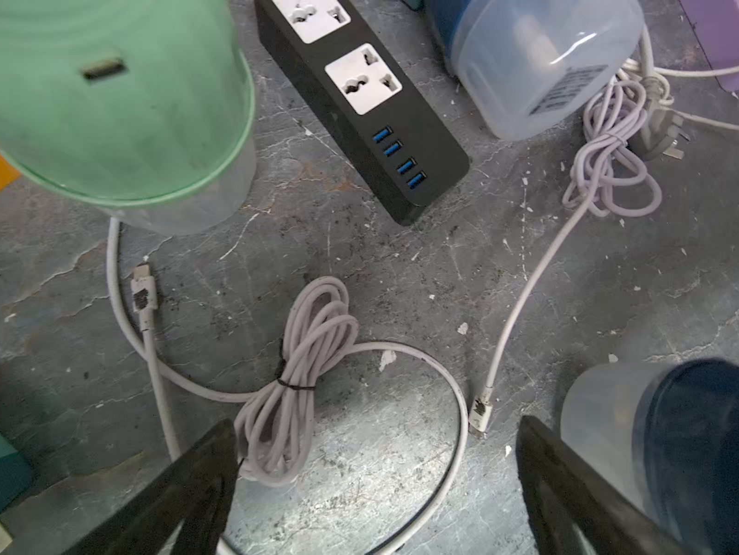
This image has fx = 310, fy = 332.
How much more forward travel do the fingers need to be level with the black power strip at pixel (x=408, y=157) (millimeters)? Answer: Around 121 mm
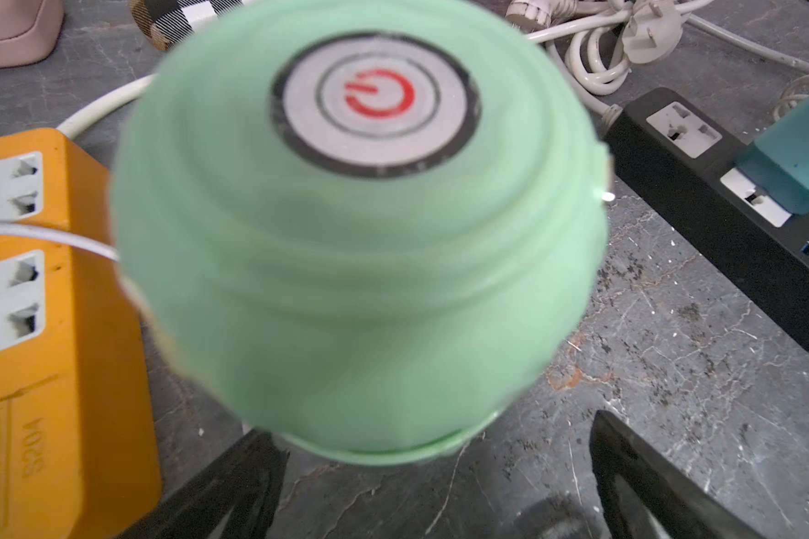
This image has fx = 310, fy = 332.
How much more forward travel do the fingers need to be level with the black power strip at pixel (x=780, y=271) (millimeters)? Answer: Around 72 mm
